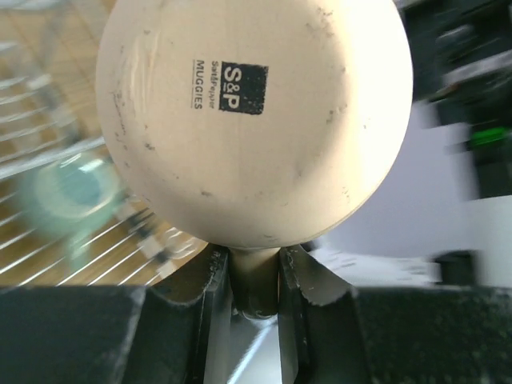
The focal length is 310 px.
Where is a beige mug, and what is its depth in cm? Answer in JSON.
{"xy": [256, 120], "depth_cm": 7.8}
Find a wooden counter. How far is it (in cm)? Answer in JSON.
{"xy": [32, 48], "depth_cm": 48.7}
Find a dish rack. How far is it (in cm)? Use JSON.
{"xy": [88, 260], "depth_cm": 42.8}
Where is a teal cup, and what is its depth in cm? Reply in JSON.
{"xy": [68, 192], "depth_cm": 33.2}
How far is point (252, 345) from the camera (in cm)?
57.5
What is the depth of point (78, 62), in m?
0.535
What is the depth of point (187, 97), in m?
0.076
